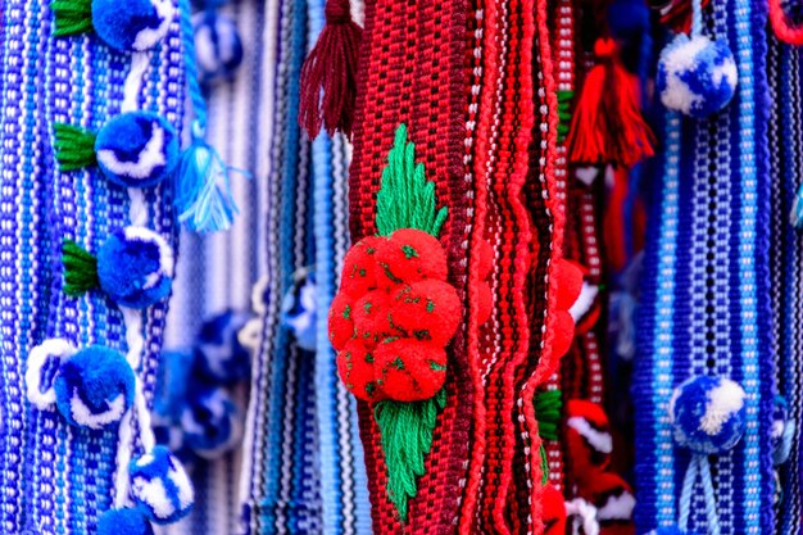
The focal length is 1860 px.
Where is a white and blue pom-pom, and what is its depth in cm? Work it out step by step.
Pixel: (697, 76)
Opposite edges: (679, 35), (712, 113)
Size in pixels = sqrt((712 - 679)^2 + (113 - 35)^2) = 85 px
Real size: about 3.3 cm
Distance = focal length * real size / size in pixels = 1860 * 3.3 / 85 = 72.2 cm
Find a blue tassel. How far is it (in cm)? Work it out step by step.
Pixel: (204, 189)
Opposite edges: (195, 128), (211, 231)
Size in pixels = sqrt((211 - 195)^2 + (231 - 128)^2) = 104 px
Real size: about 4.0 cm
Distance = focal length * real size / size in pixels = 1860 * 4.0 / 104 = 71.5 cm
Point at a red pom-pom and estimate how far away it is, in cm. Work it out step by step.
Pixel: (588, 439)
Opposite edges: (583, 399), (591, 477)
Size in pixels = sqrt((591 - 583)^2 + (477 - 399)^2) = 78 px
Real size: about 3.1 cm
Distance = focal length * real size / size in pixels = 1860 * 3.1 / 78 = 73.9 cm
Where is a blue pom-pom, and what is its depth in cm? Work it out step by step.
Pixel: (94, 388)
Opposite edges: (72, 424), (118, 352)
Size in pixels = sqrt((118 - 72)^2 + (424 - 352)^2) = 85 px
Real size: about 3.1 cm
Distance = focal length * real size / size in pixels = 1860 * 3.1 / 85 = 67.8 cm
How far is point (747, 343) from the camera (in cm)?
72.4
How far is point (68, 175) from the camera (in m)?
0.700
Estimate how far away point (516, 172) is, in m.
0.666
